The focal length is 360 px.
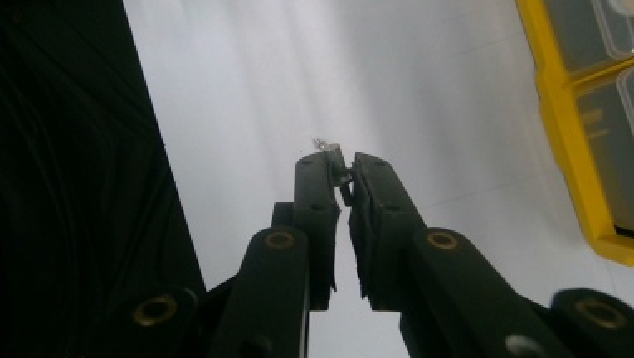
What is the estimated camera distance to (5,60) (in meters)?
0.400

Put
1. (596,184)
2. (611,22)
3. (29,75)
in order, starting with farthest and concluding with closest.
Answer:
1. (29,75)
2. (596,184)
3. (611,22)

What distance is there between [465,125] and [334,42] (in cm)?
13.7

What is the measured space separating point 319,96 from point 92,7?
1.000 feet

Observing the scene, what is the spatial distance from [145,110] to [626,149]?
443 millimetres

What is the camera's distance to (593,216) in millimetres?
284

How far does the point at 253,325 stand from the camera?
0.052 meters

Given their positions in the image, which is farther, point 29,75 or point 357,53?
point 29,75

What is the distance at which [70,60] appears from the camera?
412 millimetres

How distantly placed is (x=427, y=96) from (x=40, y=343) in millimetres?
453

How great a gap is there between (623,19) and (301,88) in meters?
0.225

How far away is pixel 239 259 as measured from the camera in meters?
0.337

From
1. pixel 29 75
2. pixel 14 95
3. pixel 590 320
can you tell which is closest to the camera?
pixel 590 320

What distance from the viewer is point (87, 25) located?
411mm

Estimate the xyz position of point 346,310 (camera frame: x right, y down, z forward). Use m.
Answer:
(0.026, 0.121, 0.331)

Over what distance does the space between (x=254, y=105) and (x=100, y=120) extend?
0.675ft

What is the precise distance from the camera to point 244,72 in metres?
0.330

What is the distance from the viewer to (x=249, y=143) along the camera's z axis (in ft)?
1.090

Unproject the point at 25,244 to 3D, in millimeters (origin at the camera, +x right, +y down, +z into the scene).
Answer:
(-284, 64, 345)

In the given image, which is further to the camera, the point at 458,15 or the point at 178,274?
the point at 178,274

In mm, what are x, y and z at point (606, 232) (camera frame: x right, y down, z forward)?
(225, 42, 283)

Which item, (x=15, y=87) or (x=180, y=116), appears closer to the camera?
(x=180, y=116)

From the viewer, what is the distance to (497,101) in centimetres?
31.2
